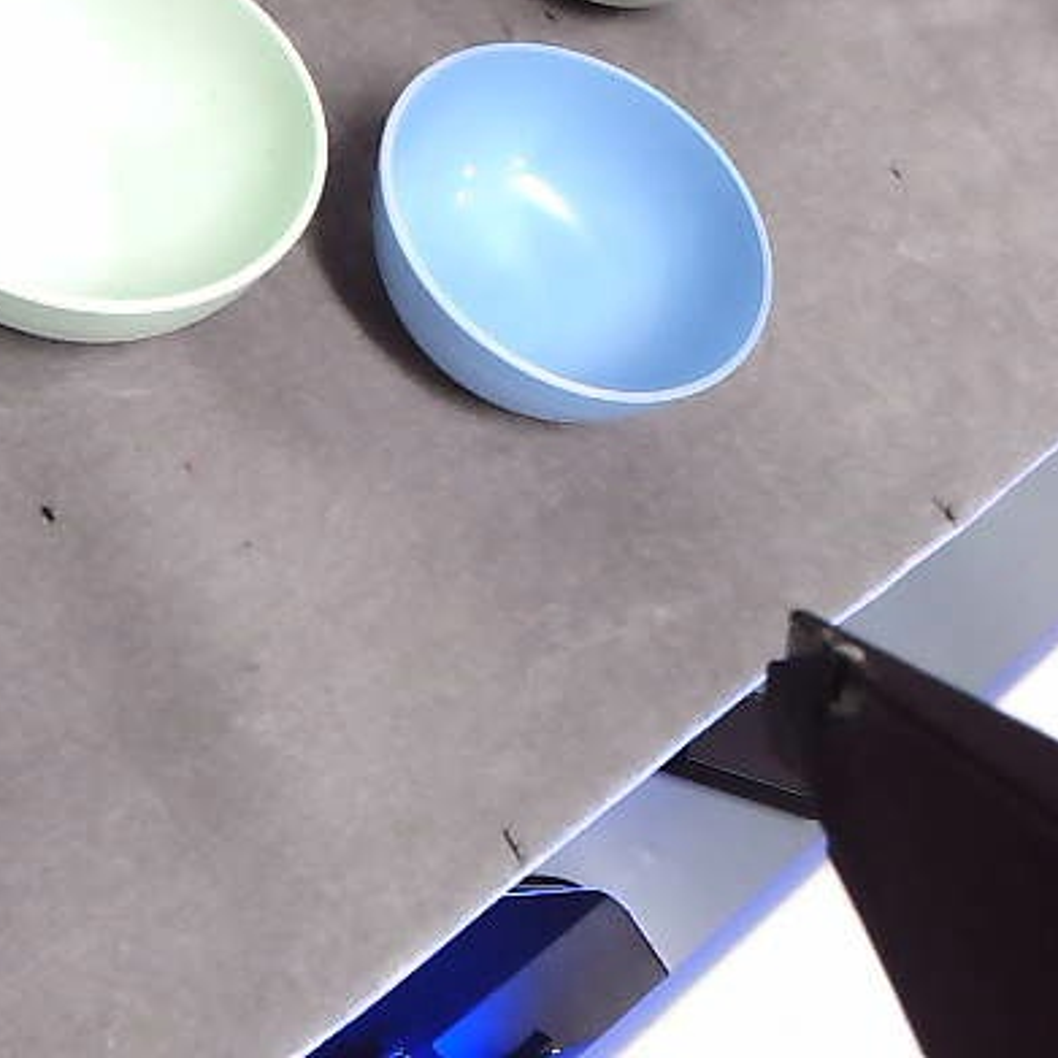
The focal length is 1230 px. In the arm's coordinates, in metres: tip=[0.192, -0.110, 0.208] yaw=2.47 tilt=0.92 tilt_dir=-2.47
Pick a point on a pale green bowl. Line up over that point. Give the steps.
Pale green bowl: at (77, 128)
Spot straight below the gripper: (130, 925)
Error right in the image: about -0.042 m
Error up in the image: about 0.238 m
Image right, in the arm's axes = (cos(yaw), sin(yaw)) = (cos(2.47), sin(2.47)) = (-0.783, 0.622)
Image up, in the arm's axes = (-sin(yaw), cos(yaw)) = (-0.622, -0.783)
Move = error right * image right + error up * image up = -0.042 * (-0.783, 0.622) + 0.238 * (-0.622, -0.783) = (-0.115, -0.212) m
New position = tip + move = (0.192, -0.110) + (-0.115, -0.212) = (0.077, -0.322) m
Length of the move = sqrt((-0.115)^2 + (-0.212)^2) = 0.241 m
Lined up before the move (within 0.02 m)? 0.241 >= 0.02, so no
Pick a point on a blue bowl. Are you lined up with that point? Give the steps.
Blue bowl: at (575, 225)
Spot straight below the gripper: (130, 925)
Error right in the image: about 0.139 m
Error up in the image: about 0.243 m
Image right, in the arm's axes = (cos(yaw), sin(yaw)) = (cos(2.47), sin(2.47)) = (-0.783, 0.622)
Image up, in the arm's axes = (-sin(yaw), cos(yaw)) = (-0.622, -0.783)
Move = error right * image right + error up * image up = 0.139 * (-0.783, 0.622) + 0.243 * (-0.622, -0.783) = (-0.260, -0.104) m
New position = tip + move = (0.192, -0.110) + (-0.260, -0.104) = (-0.068, -0.214) m
Length of the move = sqrt((-0.260)^2 + (-0.104)^2) = 0.280 m
Lined up (within 0.02 m)? 0.280 >= 0.02, so no
